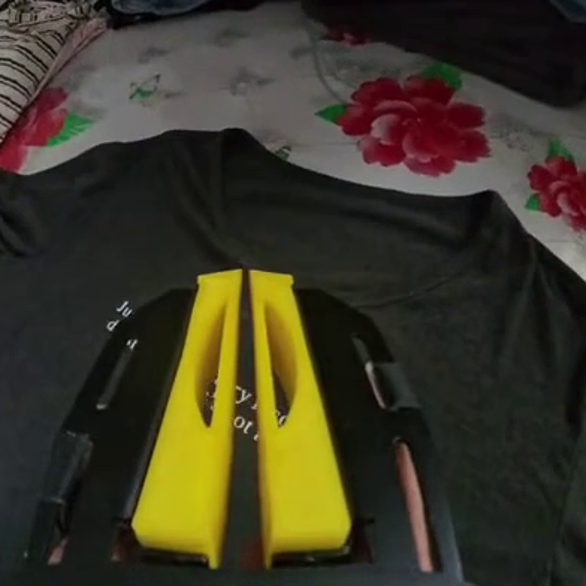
Prompt: Find the depth of the spot at x=5, y=208.
A: 50.6 centimeters
B: 91.3 centimeters
Response: A

Prompt: For this photo, is the spot at x=538, y=100 or the spot at x=14, y=525 closer to the camera?
A: the spot at x=14, y=525
B: the spot at x=538, y=100
Response: A

Prompt: Compared with the spot at x=334, y=12, is the spot at x=103, y=202 farther from the camera?
A: No
B: Yes
Response: A

Prompt: Find the depth of the spot at x=284, y=144.
A: 50.4 centimeters
B: 95.2 centimeters
Response: A

Prompt: The spot at x=221, y=114: more than 24 centimeters from the lens or not?
A: Yes
B: No
Response: A

